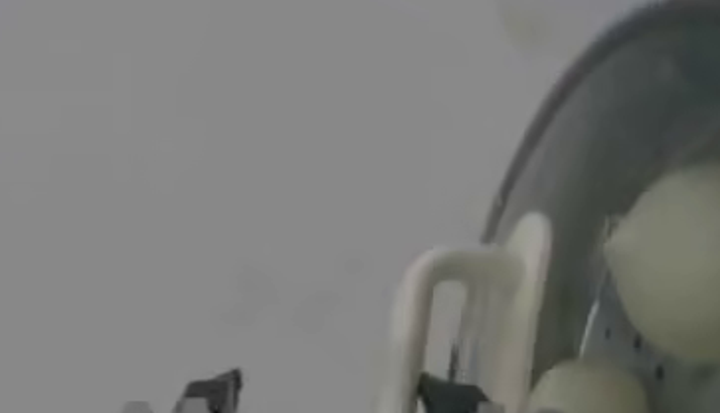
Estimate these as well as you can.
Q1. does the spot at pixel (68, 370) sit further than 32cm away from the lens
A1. Yes.

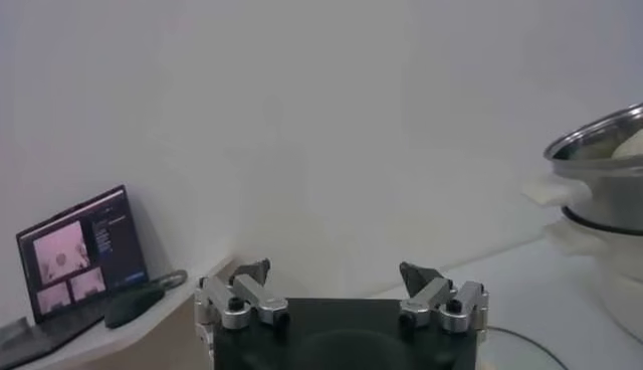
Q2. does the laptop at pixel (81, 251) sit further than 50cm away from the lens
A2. Yes.

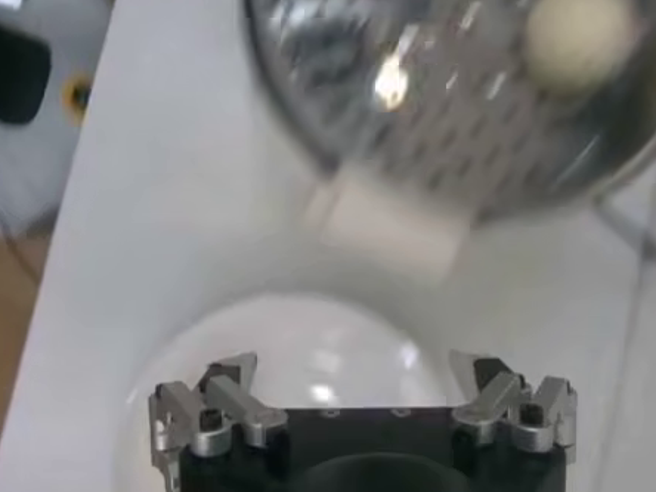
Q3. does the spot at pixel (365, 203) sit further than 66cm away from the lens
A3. No.

